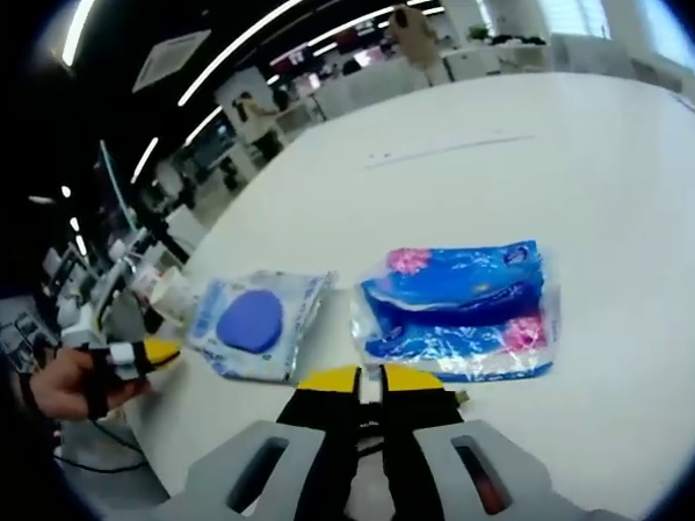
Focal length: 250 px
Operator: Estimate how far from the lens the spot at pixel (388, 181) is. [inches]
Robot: 13.1 inches
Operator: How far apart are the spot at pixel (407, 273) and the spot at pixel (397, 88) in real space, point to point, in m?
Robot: 0.984 meters
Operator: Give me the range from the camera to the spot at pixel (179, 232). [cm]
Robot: 151.0 centimeters
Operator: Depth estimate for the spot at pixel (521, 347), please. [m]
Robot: 0.119 meters
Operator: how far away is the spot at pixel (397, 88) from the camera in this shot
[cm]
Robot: 83.9 centimeters
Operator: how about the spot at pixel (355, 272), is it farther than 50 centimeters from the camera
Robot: no
